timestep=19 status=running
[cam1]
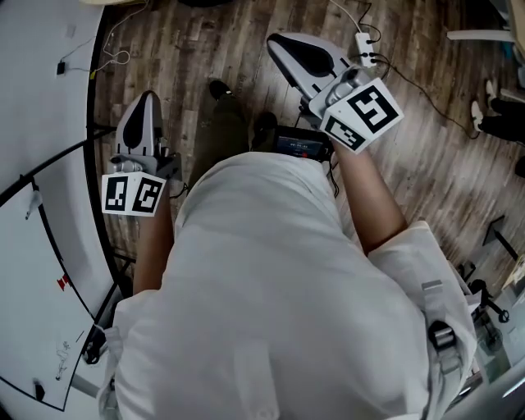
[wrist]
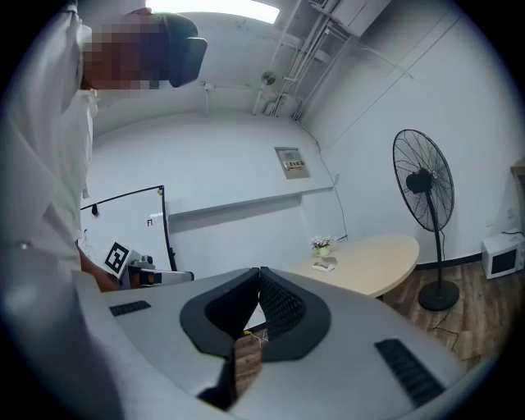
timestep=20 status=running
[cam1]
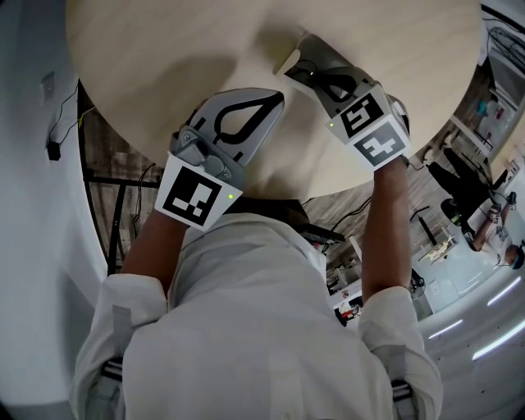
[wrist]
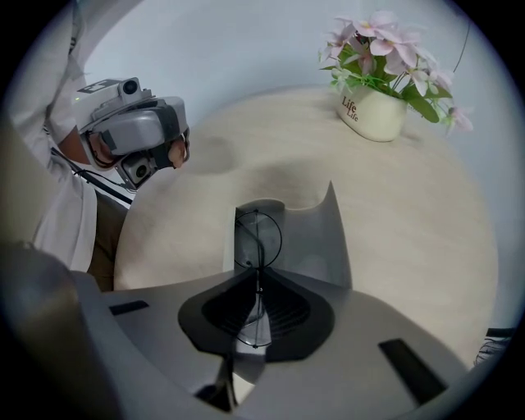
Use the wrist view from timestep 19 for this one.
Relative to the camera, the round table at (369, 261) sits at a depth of 1.7 ft.
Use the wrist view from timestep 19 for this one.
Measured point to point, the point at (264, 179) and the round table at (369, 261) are 4.3 ft apart.
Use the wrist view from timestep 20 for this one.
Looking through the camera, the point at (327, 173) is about 0.4 ft away.
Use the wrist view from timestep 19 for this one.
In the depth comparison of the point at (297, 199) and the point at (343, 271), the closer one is the point at (343, 271).
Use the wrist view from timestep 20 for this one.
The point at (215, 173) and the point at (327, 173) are 0.5 ft apart.
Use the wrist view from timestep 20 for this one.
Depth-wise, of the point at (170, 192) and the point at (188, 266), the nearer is the point at (188, 266).
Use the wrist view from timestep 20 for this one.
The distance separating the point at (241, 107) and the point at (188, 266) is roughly 1.1 ft.
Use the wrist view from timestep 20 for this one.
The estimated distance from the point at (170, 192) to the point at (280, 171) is 0.6 ft.
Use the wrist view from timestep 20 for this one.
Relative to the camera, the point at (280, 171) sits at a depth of 0.5 ft.
